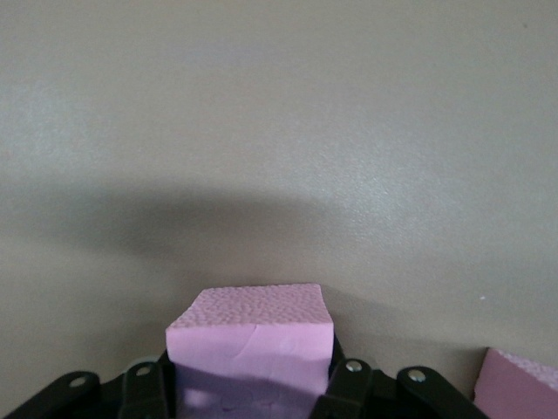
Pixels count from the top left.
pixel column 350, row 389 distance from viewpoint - 10.1 centimeters
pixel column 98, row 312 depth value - 17.2 centimeters
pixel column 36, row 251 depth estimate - 17.1 centimeters
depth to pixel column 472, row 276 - 17.1 centimeters
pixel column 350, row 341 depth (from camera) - 17.2 centimeters
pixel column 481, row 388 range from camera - 16.7 centimeters
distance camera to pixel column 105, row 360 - 17.2 centimeters
